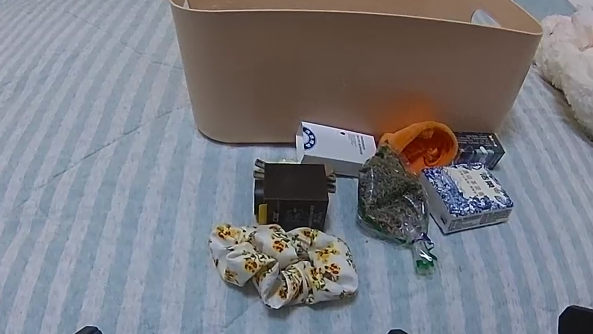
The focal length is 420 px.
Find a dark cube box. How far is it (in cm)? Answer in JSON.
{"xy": [293, 197], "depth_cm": 24.8}
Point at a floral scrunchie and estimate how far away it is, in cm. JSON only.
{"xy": [284, 266], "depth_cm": 23.7}
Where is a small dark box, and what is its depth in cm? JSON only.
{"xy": [478, 147], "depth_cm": 29.4}
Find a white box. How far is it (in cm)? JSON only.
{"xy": [334, 143], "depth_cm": 29.0}
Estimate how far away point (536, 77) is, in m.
0.411
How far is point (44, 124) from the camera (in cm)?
33.7
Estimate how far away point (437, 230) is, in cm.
26.8
